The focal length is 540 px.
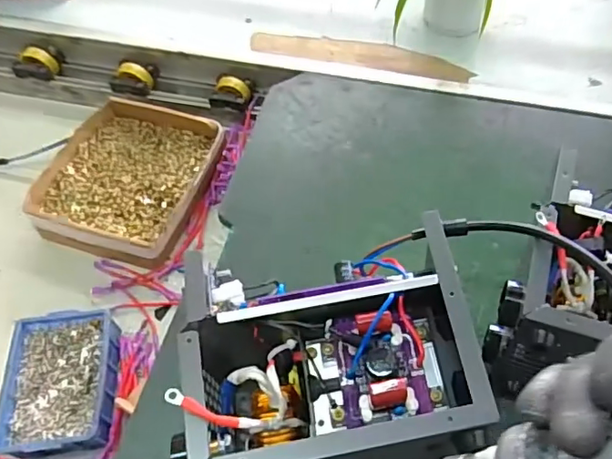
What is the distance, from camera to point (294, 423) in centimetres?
40.7

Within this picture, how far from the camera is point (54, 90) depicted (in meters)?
0.885

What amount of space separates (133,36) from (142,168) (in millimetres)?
235

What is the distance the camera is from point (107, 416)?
1.980ft

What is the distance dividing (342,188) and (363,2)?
296 mm

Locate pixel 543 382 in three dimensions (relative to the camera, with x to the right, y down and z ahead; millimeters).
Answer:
(101, 65, 212)

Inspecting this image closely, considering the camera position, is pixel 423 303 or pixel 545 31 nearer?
pixel 423 303

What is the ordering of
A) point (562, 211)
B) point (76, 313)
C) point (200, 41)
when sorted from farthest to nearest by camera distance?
point (200, 41)
point (76, 313)
point (562, 211)

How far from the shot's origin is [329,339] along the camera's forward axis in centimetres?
43.1

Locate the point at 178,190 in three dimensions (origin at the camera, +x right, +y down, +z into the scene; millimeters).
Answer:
(-155, -46, 738)

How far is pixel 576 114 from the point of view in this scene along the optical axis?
67.1cm

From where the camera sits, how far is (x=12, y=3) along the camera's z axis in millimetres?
900

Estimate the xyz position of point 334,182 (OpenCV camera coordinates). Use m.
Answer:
(0.039, -0.054, 0.657)

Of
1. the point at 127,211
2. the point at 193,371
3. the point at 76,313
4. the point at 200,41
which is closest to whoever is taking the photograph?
the point at 193,371

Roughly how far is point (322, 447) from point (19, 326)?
0.416 metres

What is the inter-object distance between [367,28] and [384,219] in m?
0.320

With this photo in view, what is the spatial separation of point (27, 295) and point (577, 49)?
0.814 m

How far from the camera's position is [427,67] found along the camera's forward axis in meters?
0.759

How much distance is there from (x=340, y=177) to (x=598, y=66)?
1.397ft

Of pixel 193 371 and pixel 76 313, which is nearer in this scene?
pixel 193 371

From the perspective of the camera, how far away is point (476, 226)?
17.58 inches

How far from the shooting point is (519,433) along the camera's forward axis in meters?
0.217

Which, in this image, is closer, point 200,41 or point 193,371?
point 193,371
